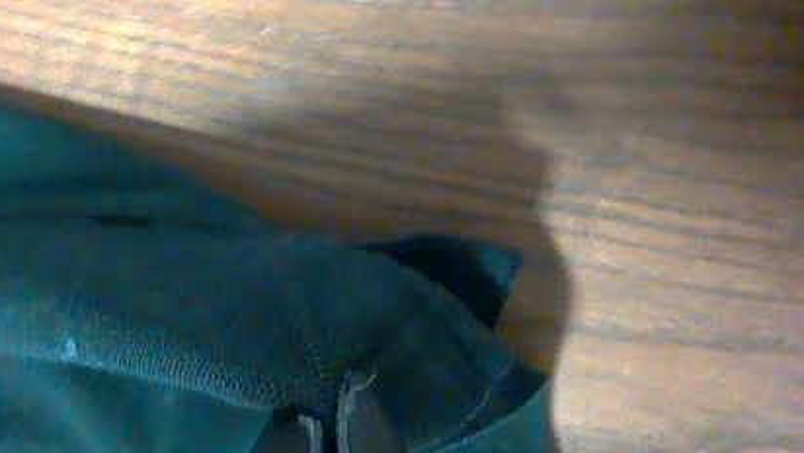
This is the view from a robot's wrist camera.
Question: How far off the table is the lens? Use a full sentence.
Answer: The camera is 7.3 in above the table.

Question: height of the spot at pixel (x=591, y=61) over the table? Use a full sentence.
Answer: Relative to the table, the height of the spot at pixel (x=591, y=61) is 0.0 in.

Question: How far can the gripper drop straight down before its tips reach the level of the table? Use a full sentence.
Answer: To bring its tips level with the table, the hand must descend 3.7 in.

